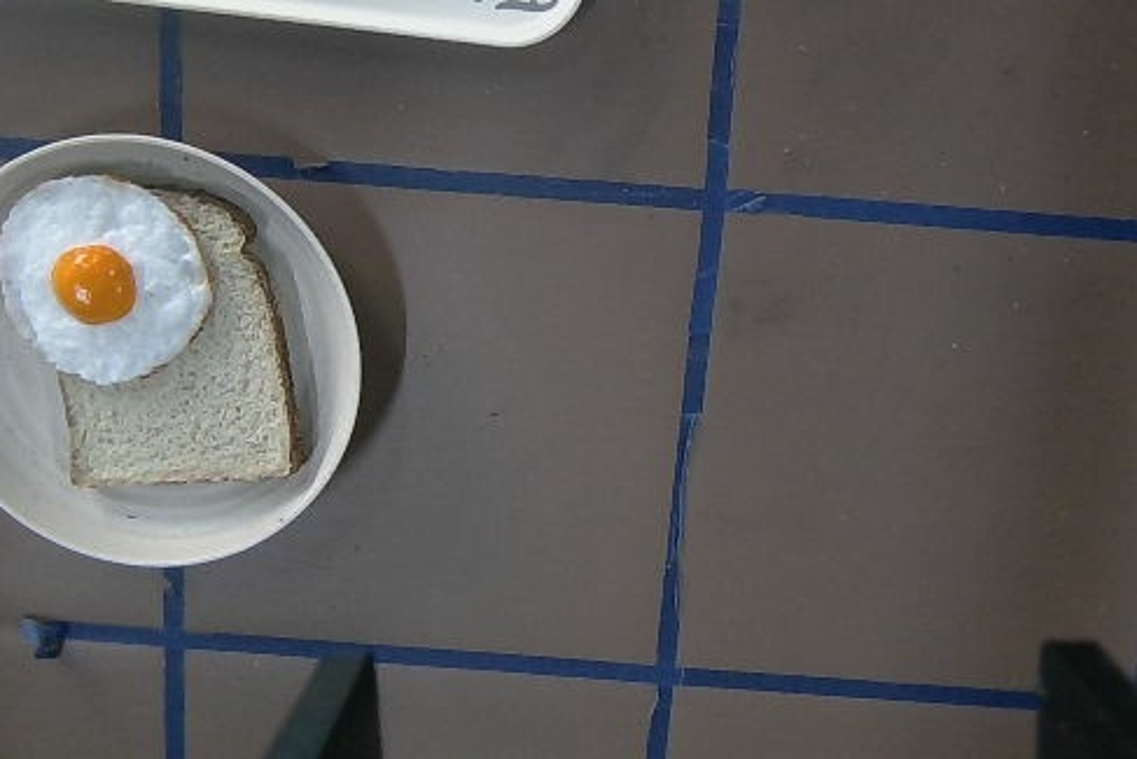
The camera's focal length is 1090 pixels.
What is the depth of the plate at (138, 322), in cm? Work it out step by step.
Actual span ~ 19.9 cm
Endpoints: (138, 136), (138, 563)
Span in pixels = 563 - 136 = 427 px
Depth = focal length * actual span / span in pixels = 1090 * 19.9 / 427 = 50.8 cm
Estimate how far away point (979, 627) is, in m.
0.534
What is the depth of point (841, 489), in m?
0.520
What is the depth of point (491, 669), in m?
0.541
